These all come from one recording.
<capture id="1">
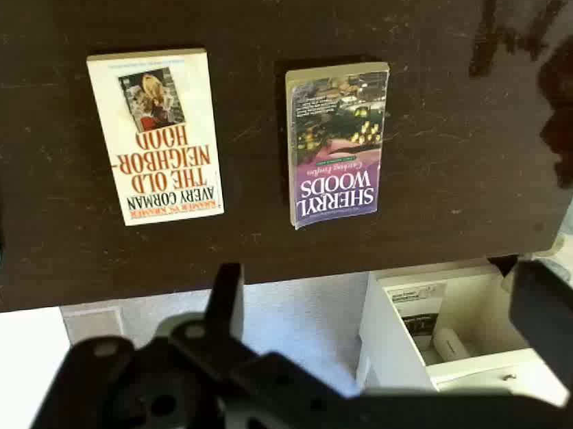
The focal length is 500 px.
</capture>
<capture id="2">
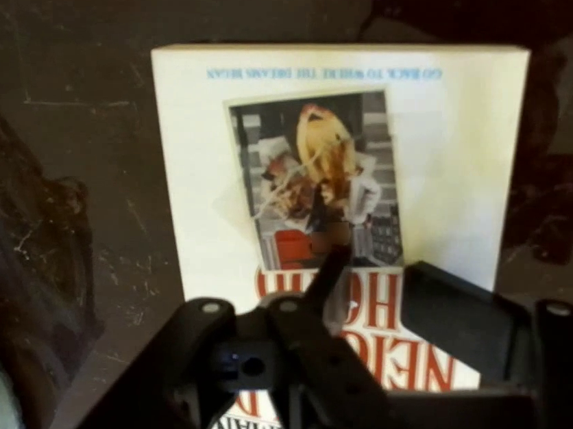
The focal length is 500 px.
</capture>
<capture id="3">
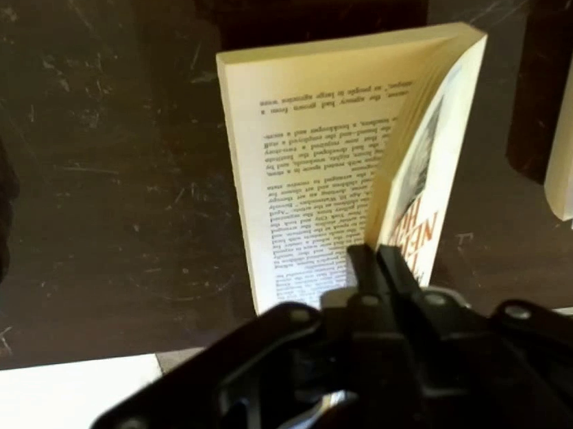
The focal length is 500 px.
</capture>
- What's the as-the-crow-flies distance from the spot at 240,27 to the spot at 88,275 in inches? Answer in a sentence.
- I'd say 6.8 in.
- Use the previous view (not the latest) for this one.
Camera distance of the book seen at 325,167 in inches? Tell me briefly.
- Roughly 5.6 in from the viewpoint.
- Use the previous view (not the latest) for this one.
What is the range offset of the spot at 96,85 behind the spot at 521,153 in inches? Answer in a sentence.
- That's about 1.2 in.
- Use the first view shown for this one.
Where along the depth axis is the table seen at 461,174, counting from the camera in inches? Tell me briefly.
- Roughly 24.4 in from the viewpoint.
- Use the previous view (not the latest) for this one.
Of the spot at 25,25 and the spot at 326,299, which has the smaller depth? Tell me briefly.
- the spot at 326,299
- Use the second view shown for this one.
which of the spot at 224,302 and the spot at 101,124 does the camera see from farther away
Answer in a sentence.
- The more distant is the spot at 101,124.
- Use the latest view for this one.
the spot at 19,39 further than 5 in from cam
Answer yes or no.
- yes
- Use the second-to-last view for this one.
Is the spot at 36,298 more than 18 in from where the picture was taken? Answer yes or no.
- no
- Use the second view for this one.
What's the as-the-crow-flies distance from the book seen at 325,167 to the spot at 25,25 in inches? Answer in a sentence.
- It's about 4.9 in.
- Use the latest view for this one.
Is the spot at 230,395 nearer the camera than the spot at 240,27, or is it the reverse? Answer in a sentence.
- The spot at 230,395 is closer.
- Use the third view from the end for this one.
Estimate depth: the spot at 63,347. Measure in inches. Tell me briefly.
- Around 60.2 in.
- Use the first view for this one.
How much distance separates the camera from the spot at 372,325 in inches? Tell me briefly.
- 61.9 in from the camera.
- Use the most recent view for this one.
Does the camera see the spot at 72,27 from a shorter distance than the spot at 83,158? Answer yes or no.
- yes
